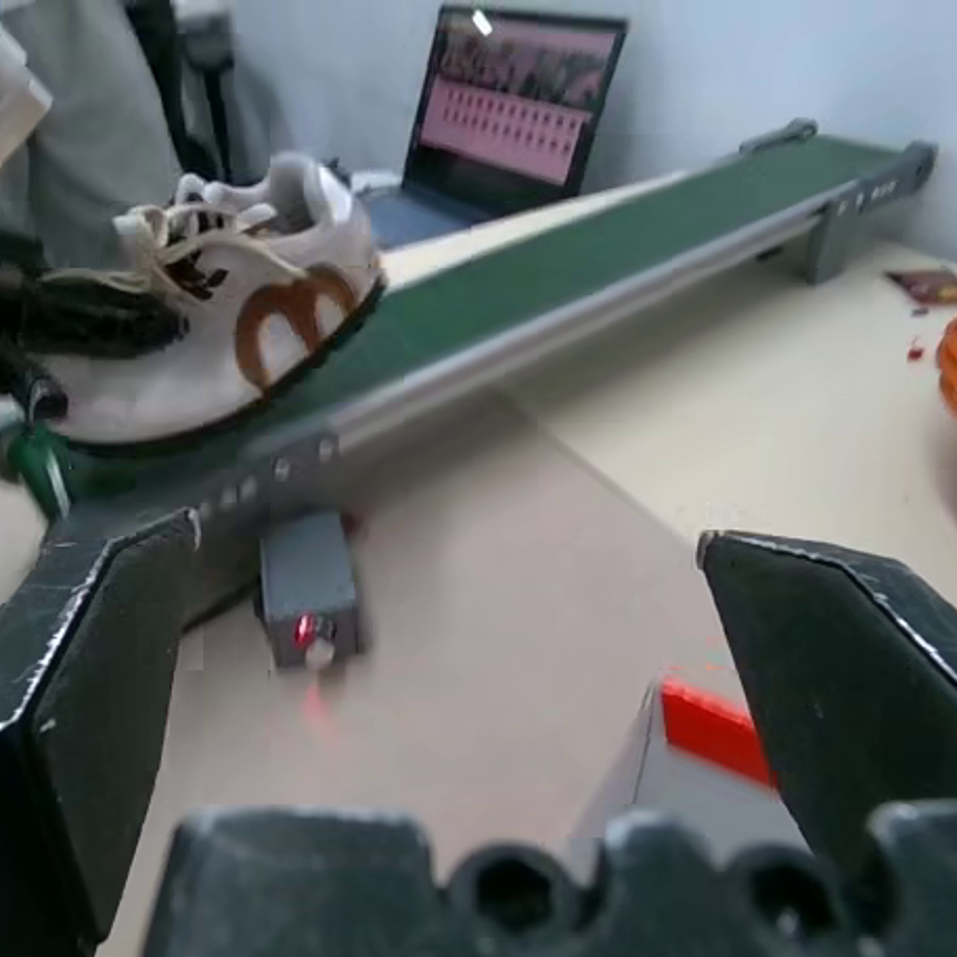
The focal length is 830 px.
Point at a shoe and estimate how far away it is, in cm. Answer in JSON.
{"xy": [266, 271], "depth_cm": 32.7}
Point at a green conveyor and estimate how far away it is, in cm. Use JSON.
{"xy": [434, 319], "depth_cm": 44.3}
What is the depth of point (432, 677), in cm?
34.0
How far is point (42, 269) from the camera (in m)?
0.293
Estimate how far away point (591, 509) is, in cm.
42.1
